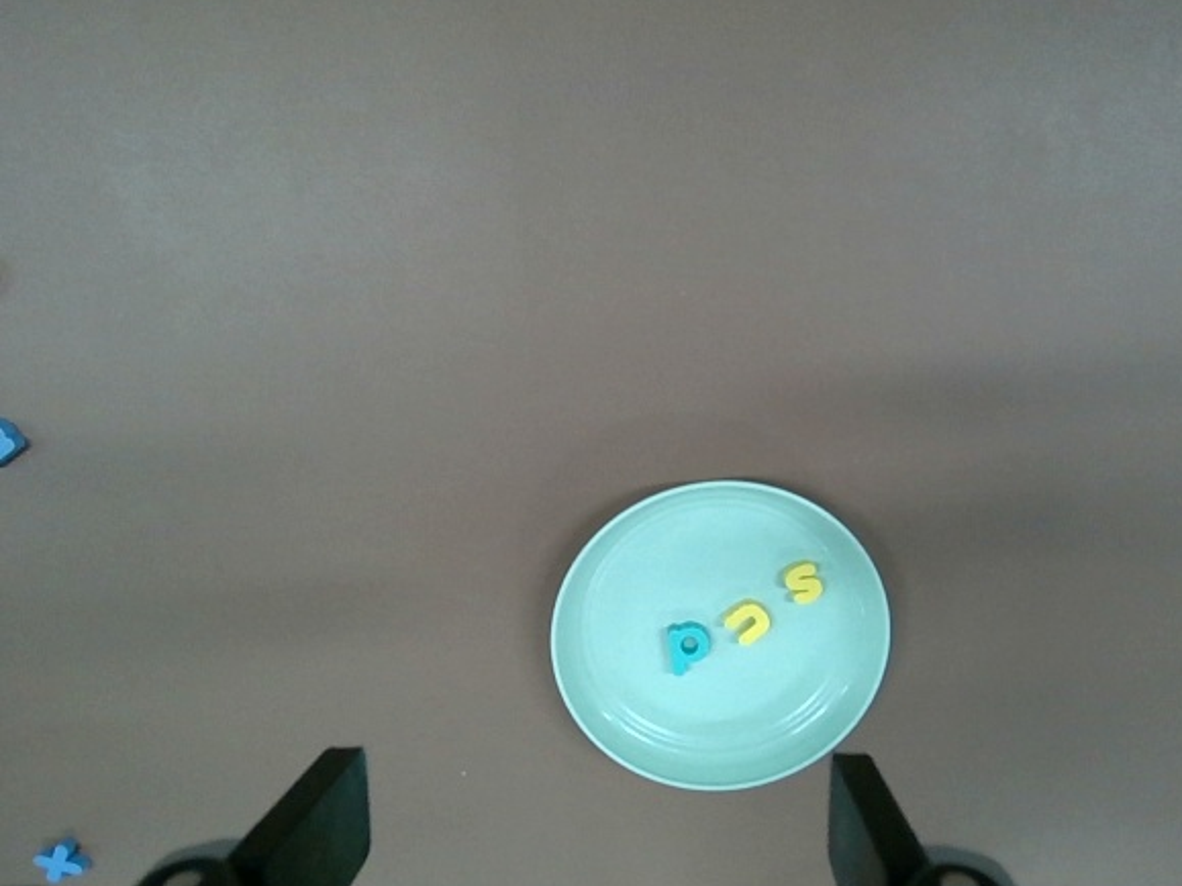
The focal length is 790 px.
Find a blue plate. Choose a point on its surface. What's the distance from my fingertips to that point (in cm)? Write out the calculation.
Where the fingertips would meet: pixel (606, 770), depth ≈ 16.4 cm
Blue plate: pixel (697, 709), depth ≈ 49.4 cm
Forward = object depth − fingertip depth = 49.4 − 16.4 = 33.0 cm
Right of the fingertips ≈ 3.5 cm
Down from the fingertips ≈ 8.2 cm
Straight-line distance = √(forward² + right² + down²) = √(33.0² + 3.5² + 8.2²) = 34.2 cm
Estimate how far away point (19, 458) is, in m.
0.45
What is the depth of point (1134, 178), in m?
0.42
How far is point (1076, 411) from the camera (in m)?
0.45
